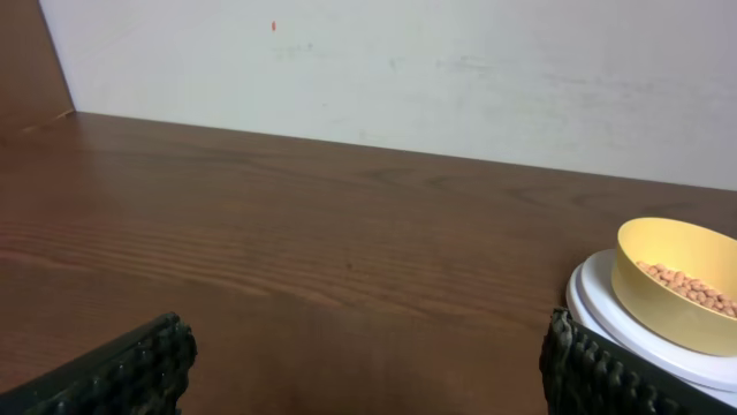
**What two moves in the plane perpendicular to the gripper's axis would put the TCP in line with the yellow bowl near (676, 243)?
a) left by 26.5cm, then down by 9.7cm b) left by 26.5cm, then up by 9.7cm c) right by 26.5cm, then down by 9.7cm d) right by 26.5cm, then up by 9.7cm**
c) right by 26.5cm, then down by 9.7cm

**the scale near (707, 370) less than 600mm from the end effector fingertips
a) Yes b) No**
a) Yes

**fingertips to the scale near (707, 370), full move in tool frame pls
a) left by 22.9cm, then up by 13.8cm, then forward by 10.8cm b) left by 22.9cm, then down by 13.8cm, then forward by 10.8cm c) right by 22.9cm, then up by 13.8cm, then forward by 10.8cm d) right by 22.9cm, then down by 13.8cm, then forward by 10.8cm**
d) right by 22.9cm, then down by 13.8cm, then forward by 10.8cm

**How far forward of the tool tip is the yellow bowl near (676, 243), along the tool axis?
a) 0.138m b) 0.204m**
b) 0.204m

